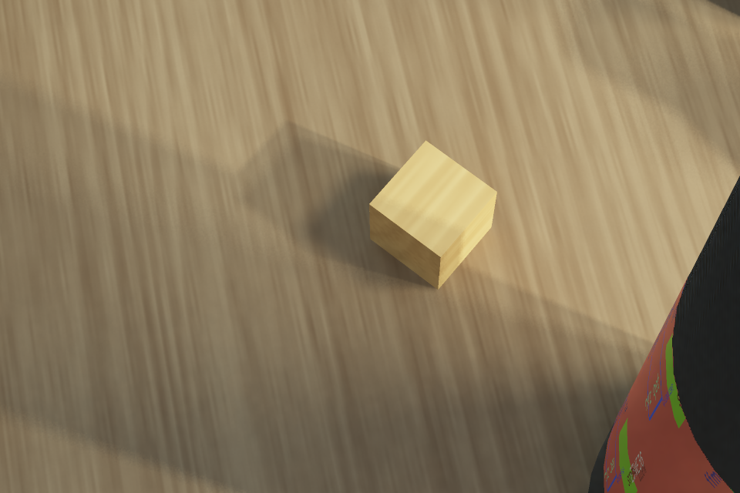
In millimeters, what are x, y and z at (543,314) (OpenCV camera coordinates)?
(58, 23, 502)

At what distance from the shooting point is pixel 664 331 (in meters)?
0.352

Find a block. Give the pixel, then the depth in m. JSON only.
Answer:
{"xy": [432, 214], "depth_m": 0.484}

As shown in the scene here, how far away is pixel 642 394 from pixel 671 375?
4.0 centimetres

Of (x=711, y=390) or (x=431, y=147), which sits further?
(x=431, y=147)

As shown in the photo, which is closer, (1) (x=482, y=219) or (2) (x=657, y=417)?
(2) (x=657, y=417)

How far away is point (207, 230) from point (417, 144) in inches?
3.09

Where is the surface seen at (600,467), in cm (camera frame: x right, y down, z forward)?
(6.9, 6.6, 45.4)

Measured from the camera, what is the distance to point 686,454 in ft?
1.104

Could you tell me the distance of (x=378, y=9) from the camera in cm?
54.7

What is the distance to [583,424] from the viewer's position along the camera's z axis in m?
0.488

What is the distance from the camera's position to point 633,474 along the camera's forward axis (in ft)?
1.287

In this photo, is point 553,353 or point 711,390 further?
point 553,353

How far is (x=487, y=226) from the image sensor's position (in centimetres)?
50.8

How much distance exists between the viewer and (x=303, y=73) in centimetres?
53.7

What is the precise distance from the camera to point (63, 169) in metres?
0.524

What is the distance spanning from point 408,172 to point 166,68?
0.347 feet

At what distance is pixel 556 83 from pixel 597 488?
0.153 meters
